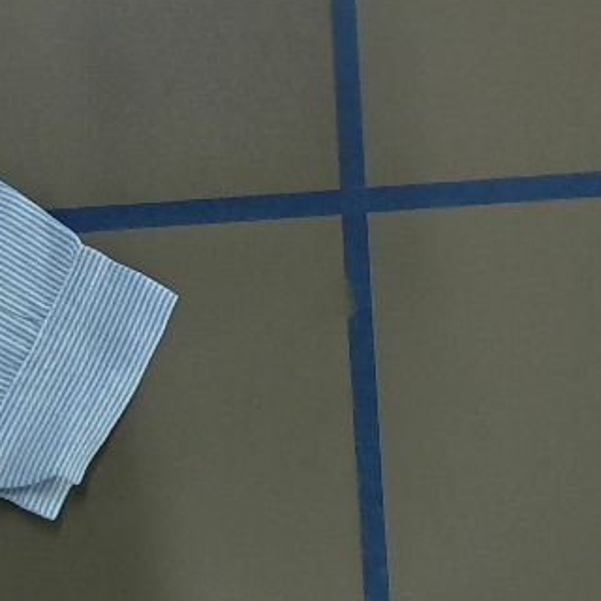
**Please, the length of the cuff (millimeters)?**
102

**Is the cuff more than 60 mm in width? True or false?**
False

**please estimate depth for the cuff
In millimeters, please.**
343

